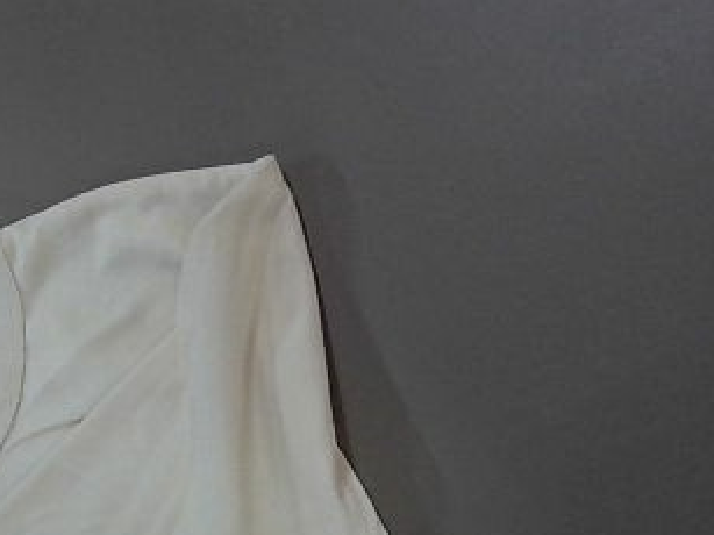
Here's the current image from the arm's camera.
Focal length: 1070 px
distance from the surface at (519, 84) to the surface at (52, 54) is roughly 19.1 centimeters
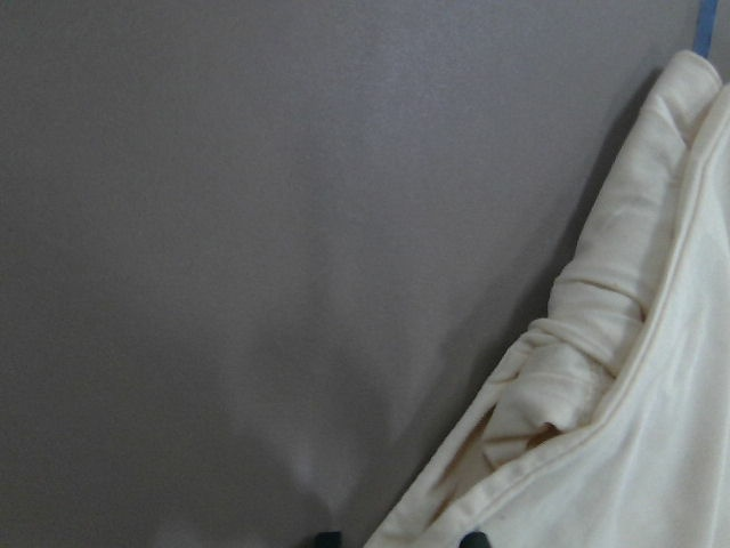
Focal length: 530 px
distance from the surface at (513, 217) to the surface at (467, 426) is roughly 7.3 centimeters
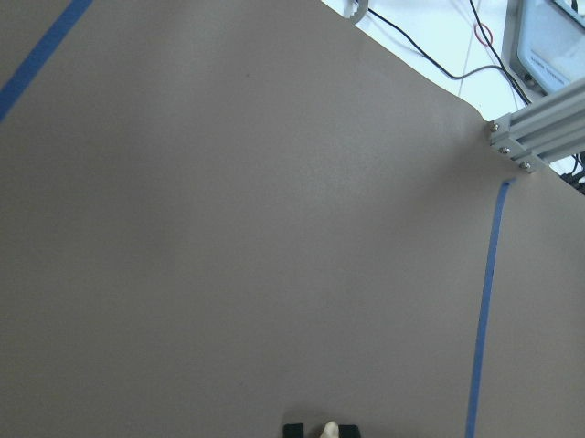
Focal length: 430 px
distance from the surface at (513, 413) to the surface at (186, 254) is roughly 31.4 centimeters
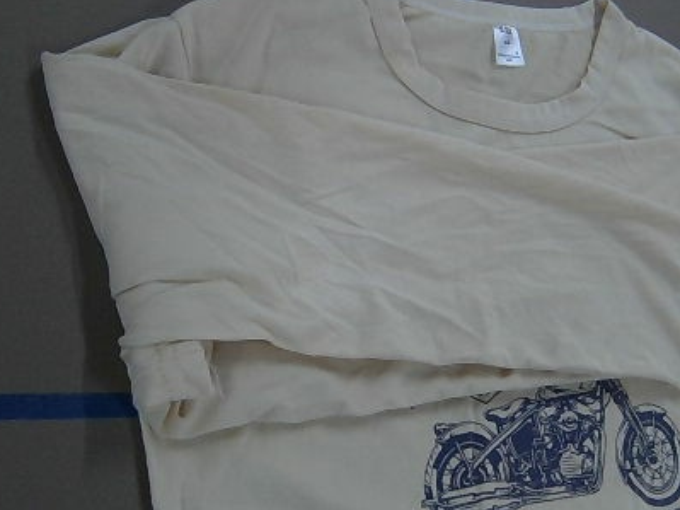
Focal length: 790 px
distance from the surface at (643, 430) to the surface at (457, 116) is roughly 20.5 centimeters
